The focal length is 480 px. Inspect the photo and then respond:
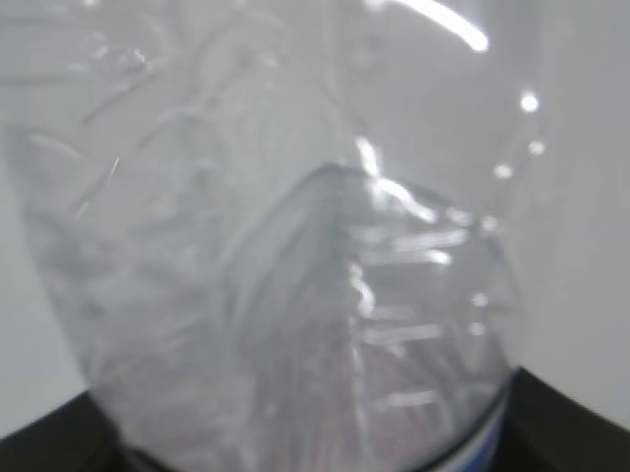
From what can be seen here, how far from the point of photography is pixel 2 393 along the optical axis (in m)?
0.178

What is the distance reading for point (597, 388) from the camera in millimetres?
214

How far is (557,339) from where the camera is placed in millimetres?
224

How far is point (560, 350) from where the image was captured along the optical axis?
22.2cm

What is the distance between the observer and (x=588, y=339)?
0.222 m

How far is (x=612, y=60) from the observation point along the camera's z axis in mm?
259
